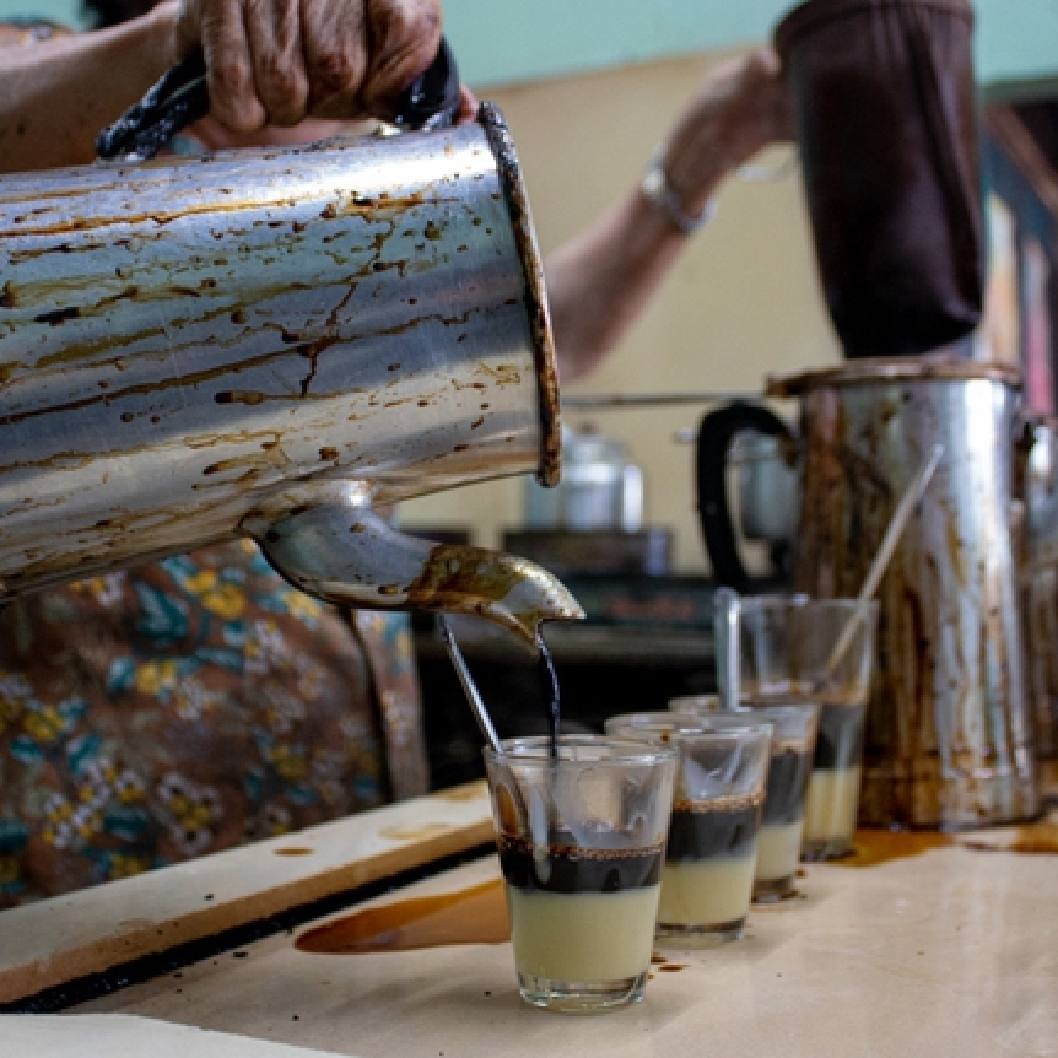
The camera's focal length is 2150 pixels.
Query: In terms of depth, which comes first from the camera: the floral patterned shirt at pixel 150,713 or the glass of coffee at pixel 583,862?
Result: the glass of coffee
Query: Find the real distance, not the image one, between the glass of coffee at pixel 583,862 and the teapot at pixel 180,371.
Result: approximately 212 millimeters
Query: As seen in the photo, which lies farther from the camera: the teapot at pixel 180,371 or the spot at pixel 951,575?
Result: the spot at pixel 951,575
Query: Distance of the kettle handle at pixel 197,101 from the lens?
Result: approximately 776 millimeters
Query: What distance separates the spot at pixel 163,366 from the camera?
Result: approximately 695 millimeters
